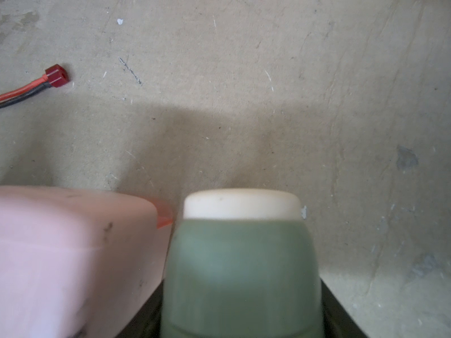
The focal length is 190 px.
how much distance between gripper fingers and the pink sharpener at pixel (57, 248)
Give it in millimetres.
about 73 mm
